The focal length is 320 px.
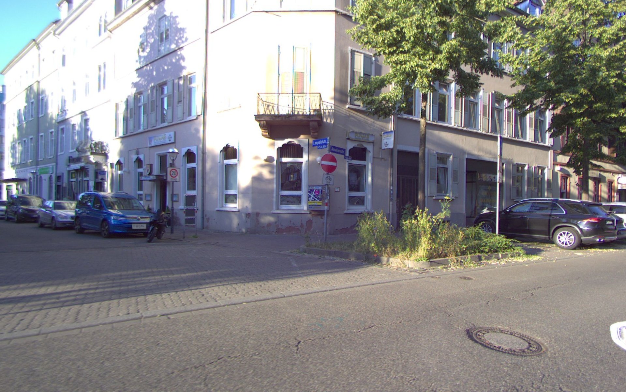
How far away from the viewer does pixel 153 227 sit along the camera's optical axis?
11.4 meters

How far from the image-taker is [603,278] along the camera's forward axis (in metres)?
6.44

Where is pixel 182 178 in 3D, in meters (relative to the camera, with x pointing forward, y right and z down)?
(17.56, -7.28, -1.04)

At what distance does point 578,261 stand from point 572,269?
1.59m

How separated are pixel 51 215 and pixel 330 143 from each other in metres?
13.9

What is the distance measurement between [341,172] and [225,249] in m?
6.79

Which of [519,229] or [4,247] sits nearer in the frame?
[4,247]

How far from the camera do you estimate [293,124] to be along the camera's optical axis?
46.5 feet

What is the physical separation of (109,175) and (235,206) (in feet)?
45.5

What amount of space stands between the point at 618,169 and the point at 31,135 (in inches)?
2315

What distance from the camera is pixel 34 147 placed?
33.9 metres

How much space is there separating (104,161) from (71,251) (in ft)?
55.8

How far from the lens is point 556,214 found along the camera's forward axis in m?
11.5

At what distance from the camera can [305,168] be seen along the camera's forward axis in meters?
14.1

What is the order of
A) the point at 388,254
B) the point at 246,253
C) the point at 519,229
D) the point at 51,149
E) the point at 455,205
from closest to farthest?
the point at 388,254, the point at 246,253, the point at 519,229, the point at 455,205, the point at 51,149

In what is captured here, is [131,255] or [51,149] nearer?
[131,255]

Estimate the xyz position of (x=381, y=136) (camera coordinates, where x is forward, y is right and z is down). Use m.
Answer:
(15.18, 3.15, -2.80)

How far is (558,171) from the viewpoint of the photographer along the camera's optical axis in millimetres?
24221

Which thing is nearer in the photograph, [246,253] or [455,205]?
[246,253]

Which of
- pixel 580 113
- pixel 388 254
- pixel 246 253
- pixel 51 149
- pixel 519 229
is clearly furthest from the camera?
pixel 51 149

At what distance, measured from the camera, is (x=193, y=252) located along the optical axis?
8.73 m

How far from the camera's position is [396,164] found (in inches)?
645

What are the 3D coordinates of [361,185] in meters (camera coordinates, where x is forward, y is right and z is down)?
(15.36, 2.21, -0.58)
